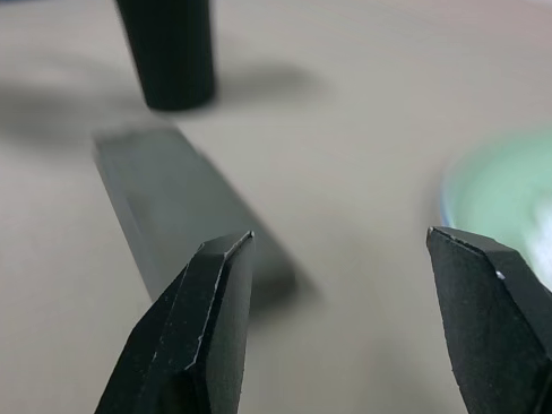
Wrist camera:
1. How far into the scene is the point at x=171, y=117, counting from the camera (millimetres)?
Approximately 328 mm
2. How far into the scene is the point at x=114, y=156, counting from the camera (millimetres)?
Approximately 271 mm
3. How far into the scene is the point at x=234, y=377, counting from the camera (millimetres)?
Approximately 78 mm
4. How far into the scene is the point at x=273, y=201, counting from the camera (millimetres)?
Approximately 238 mm
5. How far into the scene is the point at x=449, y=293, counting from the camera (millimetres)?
Approximately 90 mm
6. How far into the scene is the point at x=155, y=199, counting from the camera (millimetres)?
Approximately 232 mm
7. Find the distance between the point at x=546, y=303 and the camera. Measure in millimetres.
Approximately 66 mm
